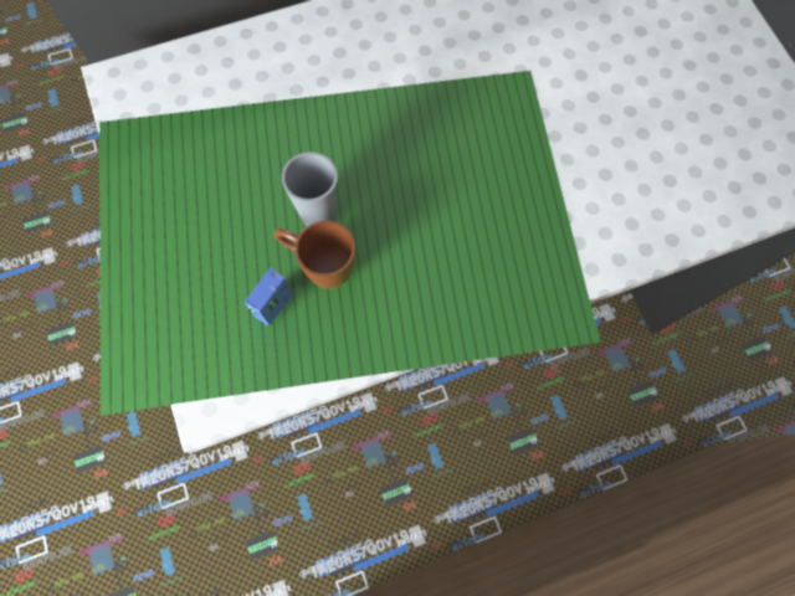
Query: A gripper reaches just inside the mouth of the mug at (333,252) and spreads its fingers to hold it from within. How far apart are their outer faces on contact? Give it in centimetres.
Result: Approximately 6.9 cm.
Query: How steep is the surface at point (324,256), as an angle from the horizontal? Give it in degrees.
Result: Approximately 0°.
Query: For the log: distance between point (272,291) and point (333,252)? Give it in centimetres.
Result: Approximately 11.7 cm.
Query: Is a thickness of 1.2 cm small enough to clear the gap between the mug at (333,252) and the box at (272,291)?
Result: Yes.
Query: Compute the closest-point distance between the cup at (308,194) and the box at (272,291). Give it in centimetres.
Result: Approximately 8.4 cm.
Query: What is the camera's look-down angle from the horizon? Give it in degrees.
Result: Approximately 73°.
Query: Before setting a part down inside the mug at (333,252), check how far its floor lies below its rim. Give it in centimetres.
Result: Approximately 6.2 cm.
